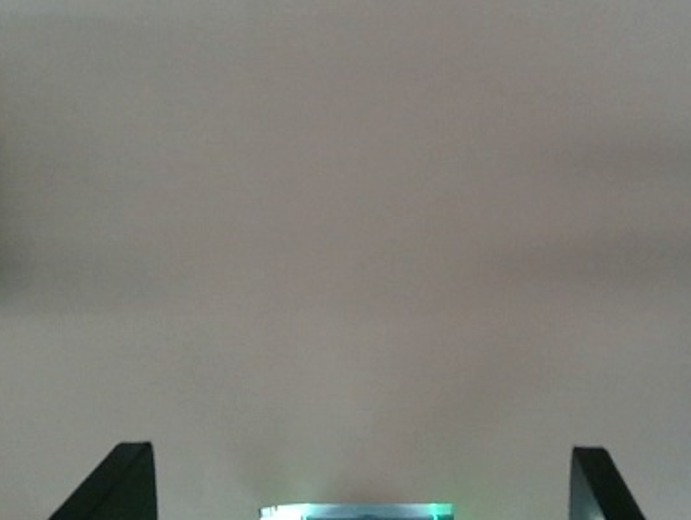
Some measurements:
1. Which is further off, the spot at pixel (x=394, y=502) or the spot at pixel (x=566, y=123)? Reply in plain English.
From the camera's viewpoint, the farther of the spot at pixel (x=394, y=502) and the spot at pixel (x=566, y=123) is the spot at pixel (x=394, y=502).
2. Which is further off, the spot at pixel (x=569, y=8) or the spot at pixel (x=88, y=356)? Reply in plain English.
From the camera's viewpoint, the farther of the spot at pixel (x=569, y=8) and the spot at pixel (x=88, y=356) is the spot at pixel (x=88, y=356).
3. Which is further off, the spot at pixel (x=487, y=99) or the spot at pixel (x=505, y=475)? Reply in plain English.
From the camera's viewpoint, the farther of the spot at pixel (x=487, y=99) and the spot at pixel (x=505, y=475) is the spot at pixel (x=505, y=475).
